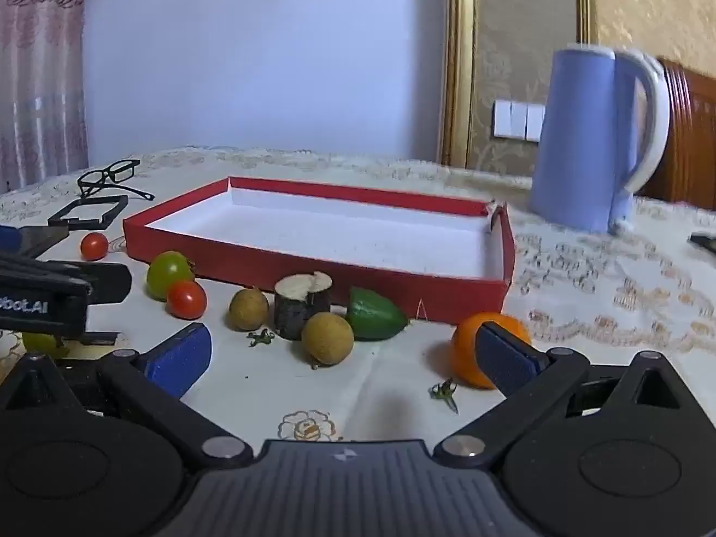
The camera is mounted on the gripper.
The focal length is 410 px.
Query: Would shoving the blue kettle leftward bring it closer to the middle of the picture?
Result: yes
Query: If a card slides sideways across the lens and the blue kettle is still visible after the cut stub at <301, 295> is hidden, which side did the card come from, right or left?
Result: left
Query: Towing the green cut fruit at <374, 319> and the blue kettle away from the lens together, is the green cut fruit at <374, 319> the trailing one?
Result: yes
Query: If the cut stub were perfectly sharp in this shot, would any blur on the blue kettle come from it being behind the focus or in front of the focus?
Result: behind the focus
